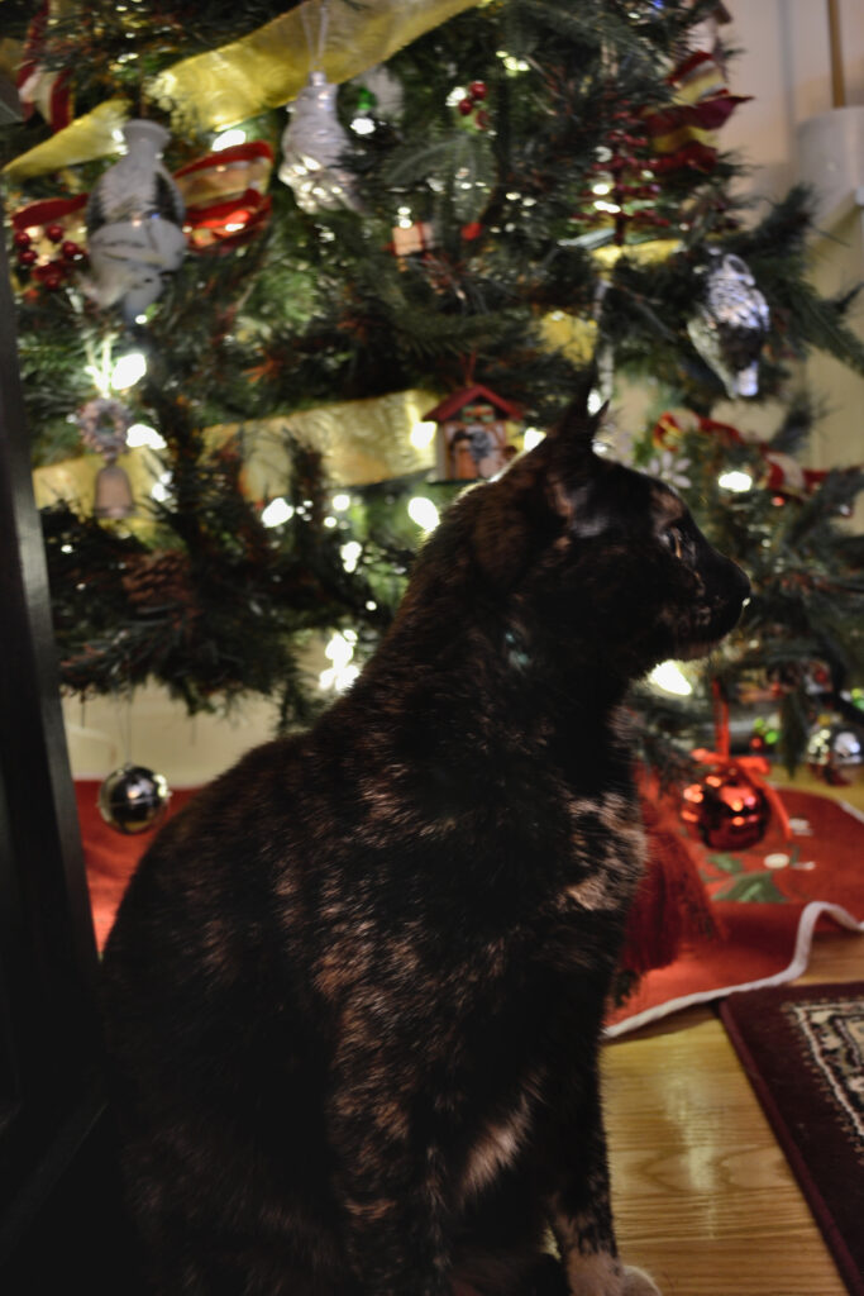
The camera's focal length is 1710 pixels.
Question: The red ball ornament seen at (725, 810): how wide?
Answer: About 6.0 cm.

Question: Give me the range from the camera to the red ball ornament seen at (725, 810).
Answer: About 114.0 cm.

